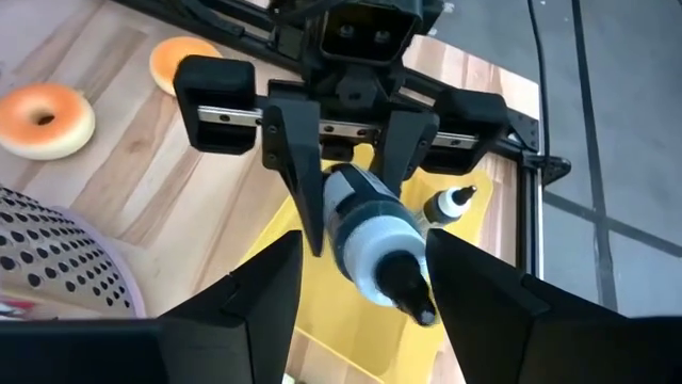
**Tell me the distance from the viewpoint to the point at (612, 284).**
154.4 cm.

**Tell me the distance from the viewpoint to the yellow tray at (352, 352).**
34.6 cm.

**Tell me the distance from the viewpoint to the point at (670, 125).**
220.0 cm.

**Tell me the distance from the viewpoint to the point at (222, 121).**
20.3 cm.

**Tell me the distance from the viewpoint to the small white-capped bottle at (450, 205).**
33.9 cm.

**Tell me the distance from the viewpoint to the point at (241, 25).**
47.8 cm.

